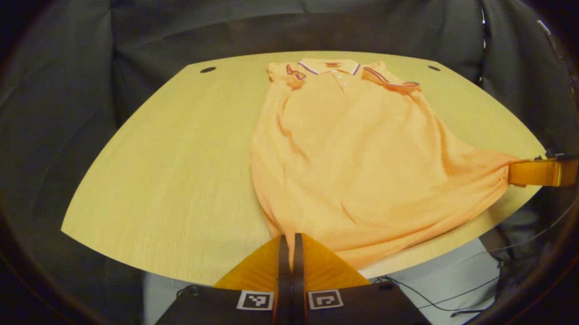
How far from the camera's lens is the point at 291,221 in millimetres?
186

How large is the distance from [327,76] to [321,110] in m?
0.186

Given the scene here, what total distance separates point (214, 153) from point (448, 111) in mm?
486

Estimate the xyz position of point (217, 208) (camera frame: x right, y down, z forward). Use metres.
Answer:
(-0.082, 0.060, 0.213)

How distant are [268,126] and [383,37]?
762mm

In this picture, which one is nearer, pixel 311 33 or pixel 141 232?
pixel 141 232

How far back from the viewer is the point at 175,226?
0.193 m

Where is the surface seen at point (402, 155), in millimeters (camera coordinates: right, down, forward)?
(159, -9, 249)

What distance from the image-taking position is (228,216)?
205mm

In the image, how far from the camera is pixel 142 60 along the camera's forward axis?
646mm

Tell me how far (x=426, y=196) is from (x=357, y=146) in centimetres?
12.3

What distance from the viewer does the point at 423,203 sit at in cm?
19.0

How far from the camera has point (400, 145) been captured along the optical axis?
0.859ft

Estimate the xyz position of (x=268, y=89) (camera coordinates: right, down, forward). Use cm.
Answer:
(-4.8, -18.7, 42.1)

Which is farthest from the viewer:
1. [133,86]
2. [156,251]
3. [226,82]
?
[133,86]

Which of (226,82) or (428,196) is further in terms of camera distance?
(226,82)

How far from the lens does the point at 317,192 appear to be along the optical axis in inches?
8.59

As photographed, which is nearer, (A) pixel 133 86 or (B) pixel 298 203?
(B) pixel 298 203

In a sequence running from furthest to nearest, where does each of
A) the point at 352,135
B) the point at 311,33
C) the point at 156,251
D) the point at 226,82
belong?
the point at 311,33 > the point at 226,82 > the point at 352,135 > the point at 156,251

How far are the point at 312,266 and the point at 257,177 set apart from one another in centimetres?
14.8

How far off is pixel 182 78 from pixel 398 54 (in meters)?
0.905

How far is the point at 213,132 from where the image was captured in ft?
1.032

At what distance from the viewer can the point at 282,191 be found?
0.218 meters
